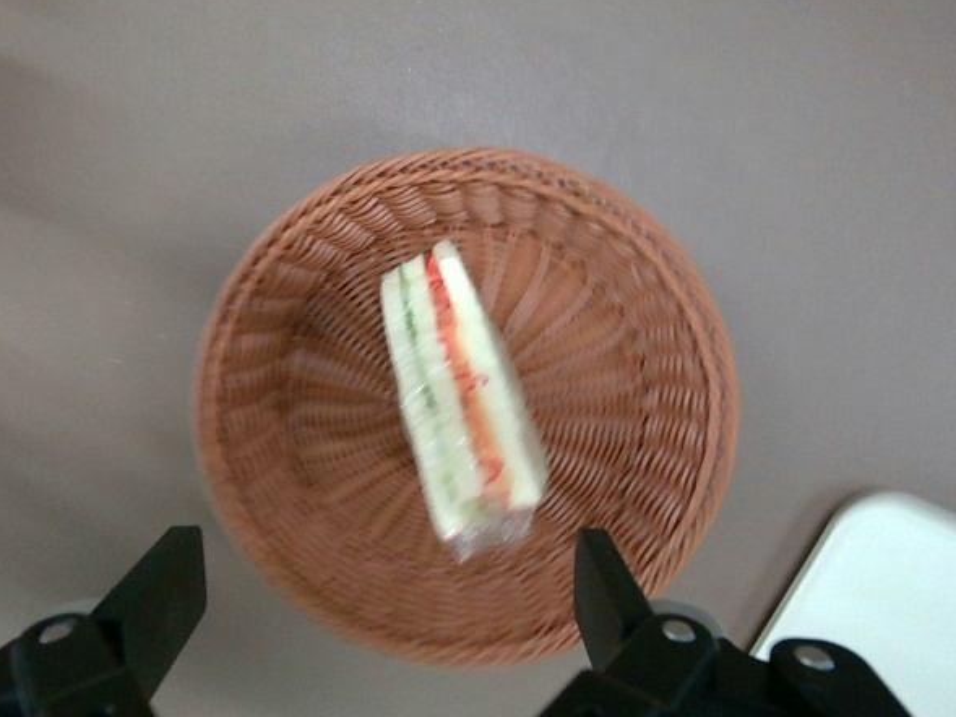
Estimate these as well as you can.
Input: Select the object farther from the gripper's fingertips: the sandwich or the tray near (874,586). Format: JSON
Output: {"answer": "tray"}
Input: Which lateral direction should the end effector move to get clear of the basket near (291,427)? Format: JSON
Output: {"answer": "right"}
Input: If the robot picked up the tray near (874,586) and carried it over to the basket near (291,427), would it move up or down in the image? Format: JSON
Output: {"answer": "up"}
